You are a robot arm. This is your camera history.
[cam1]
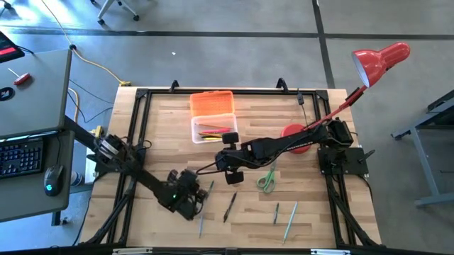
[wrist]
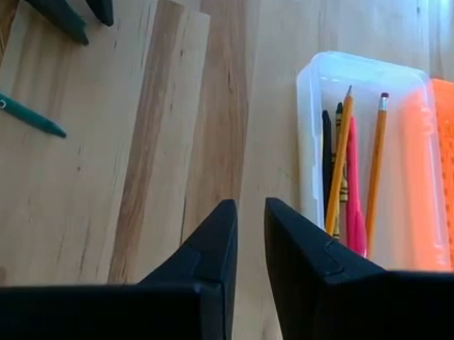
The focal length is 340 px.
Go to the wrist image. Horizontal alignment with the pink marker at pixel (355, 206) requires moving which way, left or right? right
